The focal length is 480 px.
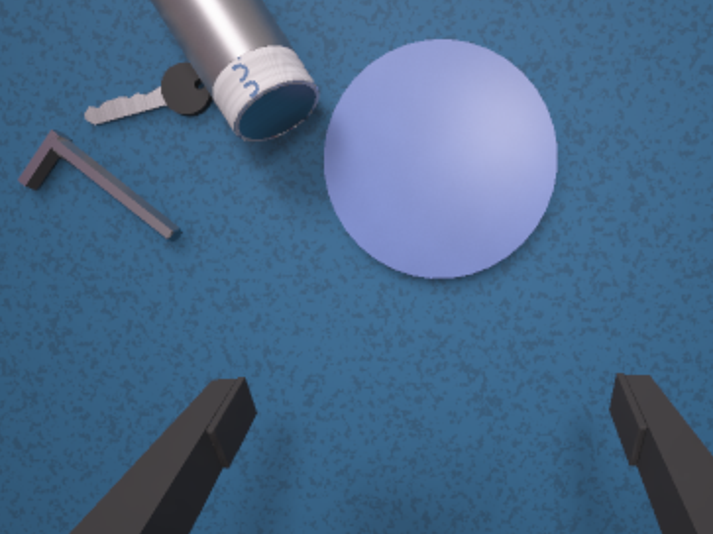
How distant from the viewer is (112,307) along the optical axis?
22.0cm

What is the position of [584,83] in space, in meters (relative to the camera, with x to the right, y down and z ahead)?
(0.086, -0.068, 0.174)

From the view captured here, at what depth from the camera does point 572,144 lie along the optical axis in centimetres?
17.4

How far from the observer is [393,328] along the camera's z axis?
190mm

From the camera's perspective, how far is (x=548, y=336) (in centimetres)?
17.5

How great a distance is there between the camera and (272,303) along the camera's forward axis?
203mm

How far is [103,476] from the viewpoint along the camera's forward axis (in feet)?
0.72

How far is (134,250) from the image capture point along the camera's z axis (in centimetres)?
21.8

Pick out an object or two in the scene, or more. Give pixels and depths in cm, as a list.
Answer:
- battery (224, 28): 17.3 cm
- coaster (440, 158): 18.3 cm
- hex key (95, 173): 21.5 cm

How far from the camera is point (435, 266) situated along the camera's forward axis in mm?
183

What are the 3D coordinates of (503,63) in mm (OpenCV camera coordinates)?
(56, -74, 178)
